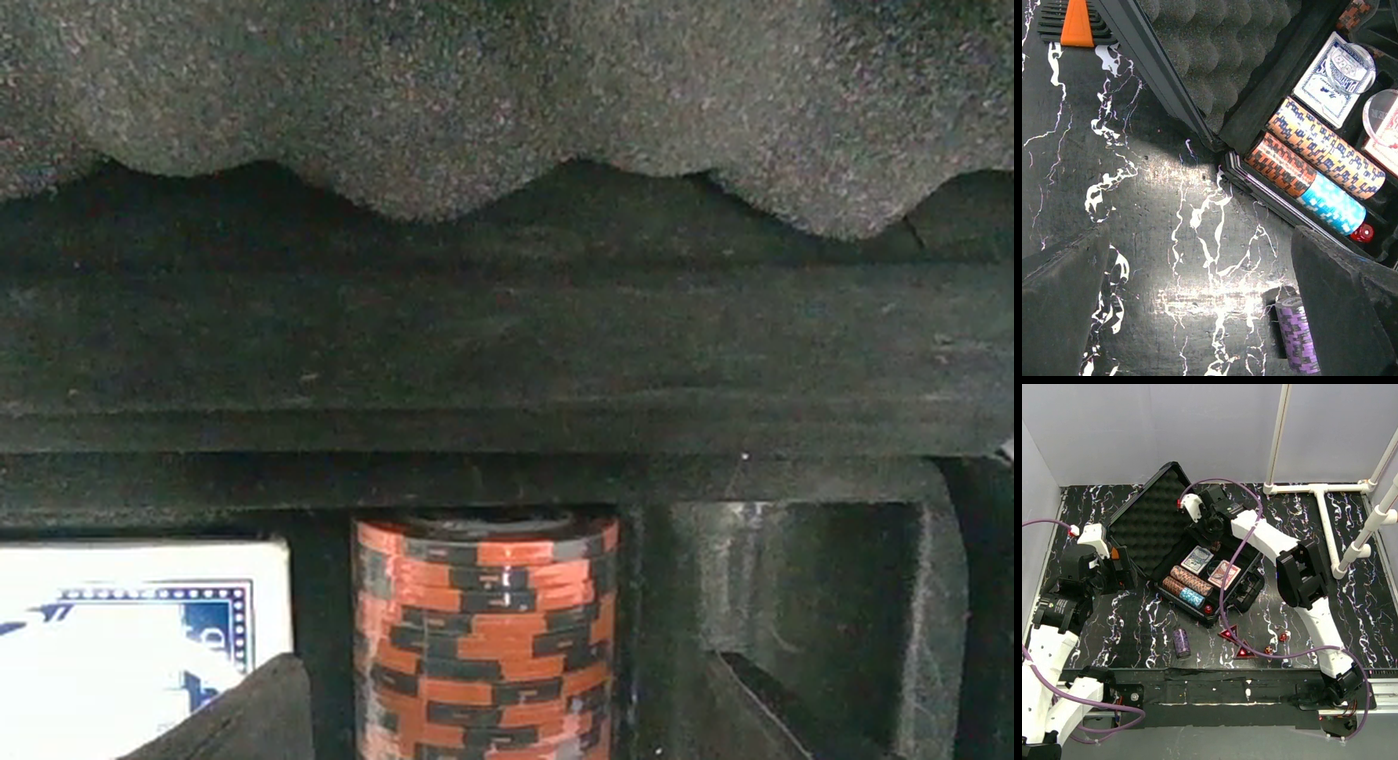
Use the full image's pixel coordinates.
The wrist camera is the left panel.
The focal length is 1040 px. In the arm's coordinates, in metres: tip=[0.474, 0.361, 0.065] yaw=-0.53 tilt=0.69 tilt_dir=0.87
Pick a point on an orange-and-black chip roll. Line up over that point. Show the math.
Orange-and-black chip roll: at (489, 739)
Spot straight below the gripper: (504, 665)
Offset right in the image ~ -0.003 m
Offset up in the image ~ -0.007 m
Image right, in the arm's axes = (cos(yaw), sin(yaw)) = (cos(-0.53), sin(-0.53)) = (0.863, -0.506)
Image up, in the arm's axes = (-sin(yaw), cos(yaw)) = (0.506, 0.863)
Move = offset right * image right + offset up * image up = -0.003 * (0.863, -0.506) + (-0.007) * (0.506, 0.863) = (-0.006, -0.005) m
Target = tip + move = (0.474, 0.361) + (-0.006, -0.005) = (0.468, 0.356) m
Distance to move = sqrt((-0.006)**2 + (-0.005)**2) = 0.008 m
Lined up to begin with (within 0.02 m)? 0.008 < 0.02, so yes
